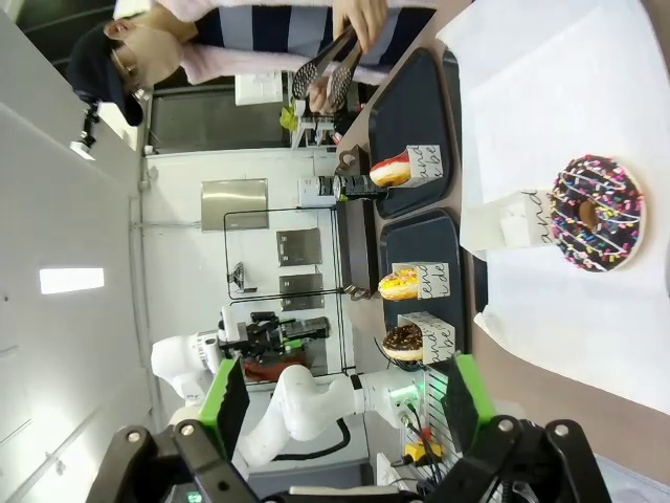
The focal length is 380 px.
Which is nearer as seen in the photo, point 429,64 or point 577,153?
point 577,153

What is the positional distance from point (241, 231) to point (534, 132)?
11.181 feet

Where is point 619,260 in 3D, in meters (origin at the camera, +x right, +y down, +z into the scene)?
(0.208, -0.002, 0.219)

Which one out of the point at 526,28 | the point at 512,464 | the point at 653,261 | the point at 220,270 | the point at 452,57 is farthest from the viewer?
the point at 220,270

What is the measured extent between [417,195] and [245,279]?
314.6 cm

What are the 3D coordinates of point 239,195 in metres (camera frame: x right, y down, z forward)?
(-0.862, -0.649, 3.546)

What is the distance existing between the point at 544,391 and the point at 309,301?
3.365 metres

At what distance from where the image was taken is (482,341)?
0.465 metres

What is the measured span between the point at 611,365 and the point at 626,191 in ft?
0.491

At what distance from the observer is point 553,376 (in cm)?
33.0

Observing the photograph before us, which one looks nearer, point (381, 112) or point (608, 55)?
point (608, 55)

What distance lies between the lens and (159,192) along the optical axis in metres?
3.465

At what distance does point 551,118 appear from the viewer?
29.7cm

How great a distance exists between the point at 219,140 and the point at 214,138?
0.199 ft

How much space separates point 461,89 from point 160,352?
2.507ft

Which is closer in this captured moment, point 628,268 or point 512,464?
point 512,464

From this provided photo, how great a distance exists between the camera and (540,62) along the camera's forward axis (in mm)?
291

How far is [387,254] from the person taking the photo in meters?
0.761

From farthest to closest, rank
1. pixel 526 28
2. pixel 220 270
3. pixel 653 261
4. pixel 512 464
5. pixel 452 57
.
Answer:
pixel 220 270 > pixel 452 57 > pixel 526 28 > pixel 653 261 > pixel 512 464

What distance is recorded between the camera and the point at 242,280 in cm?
359.0

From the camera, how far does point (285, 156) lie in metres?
3.576

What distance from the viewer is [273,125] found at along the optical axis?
364.2cm

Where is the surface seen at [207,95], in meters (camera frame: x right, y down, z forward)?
(-1.246, -1.715, 3.530)
